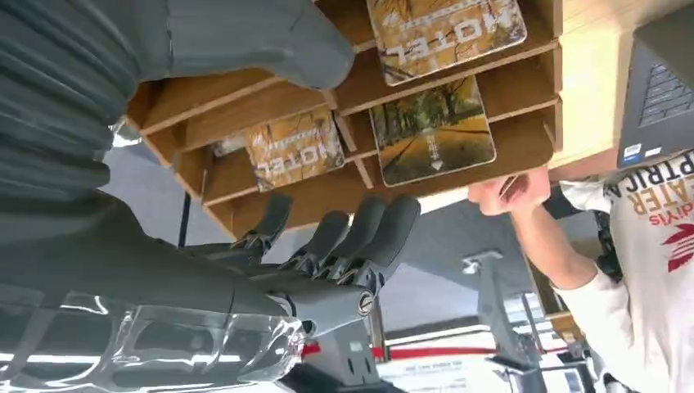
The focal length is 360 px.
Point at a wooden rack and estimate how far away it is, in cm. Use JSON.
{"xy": [189, 112], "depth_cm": 17.9}
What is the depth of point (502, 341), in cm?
301.7
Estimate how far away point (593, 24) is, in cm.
26.6
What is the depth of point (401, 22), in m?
0.139
